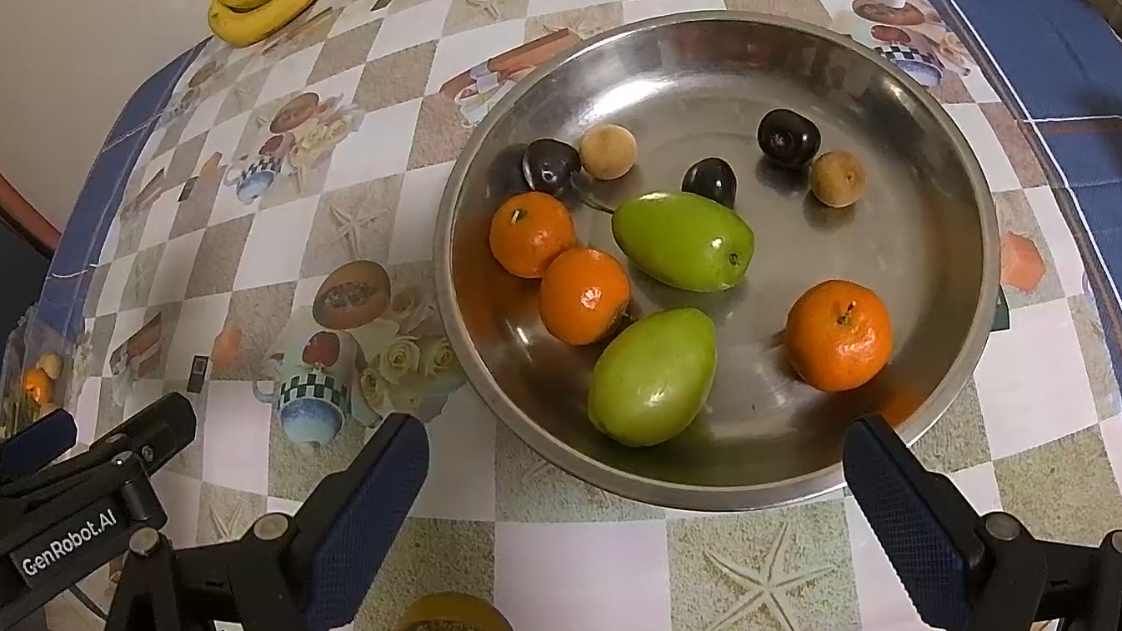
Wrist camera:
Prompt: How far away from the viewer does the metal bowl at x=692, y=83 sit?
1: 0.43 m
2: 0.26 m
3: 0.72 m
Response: 2

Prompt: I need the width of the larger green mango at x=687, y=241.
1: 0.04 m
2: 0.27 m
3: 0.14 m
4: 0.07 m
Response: 1

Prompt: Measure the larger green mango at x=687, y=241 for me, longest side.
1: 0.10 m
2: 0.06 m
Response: 2

